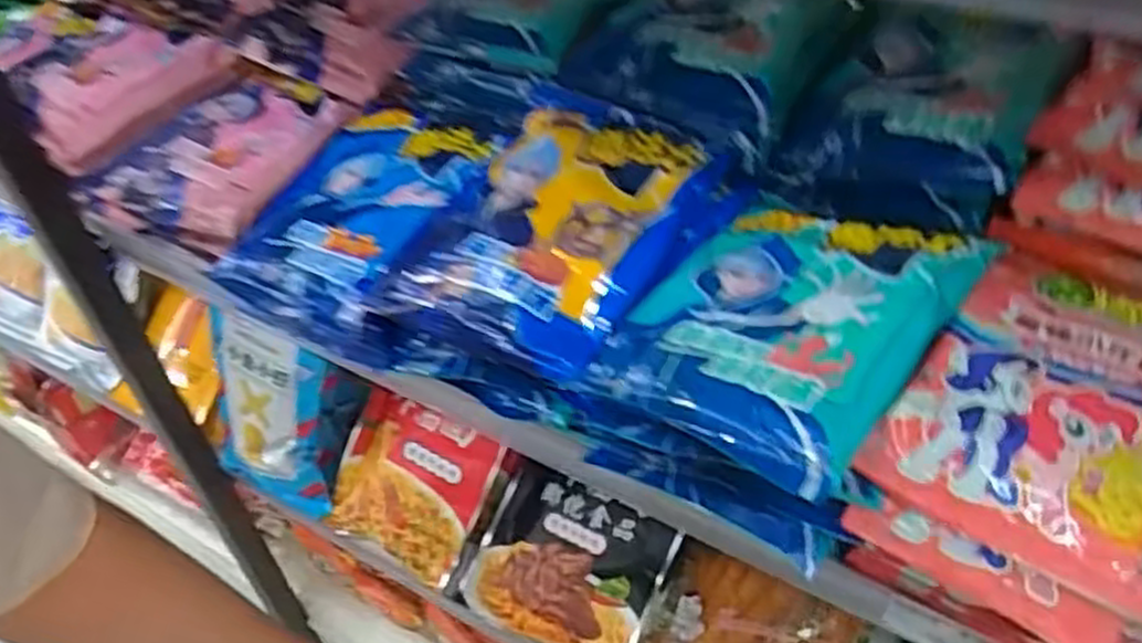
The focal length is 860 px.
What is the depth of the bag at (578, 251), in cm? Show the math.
Opposite edges: (372, 307), (738, 159)
True span ≈ 20.6 cm
Span in the image = √((738 - 372)² + (307 - 159)²) = 395 px
Distance from the camera = focal length × true span / span in the image = 860 × 20.6 / 395 = 44.9 cm
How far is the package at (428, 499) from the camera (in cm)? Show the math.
Opposite edges: (446, 417), (382, 551)
True span ≈ 13.3 cm
Span in the image = √((446 - 382)² + (551 - 417)²) = 148 px
Distance from the camera = focal length × true span / span in the image = 860 × 13.3 / 148 = 77.3 cm
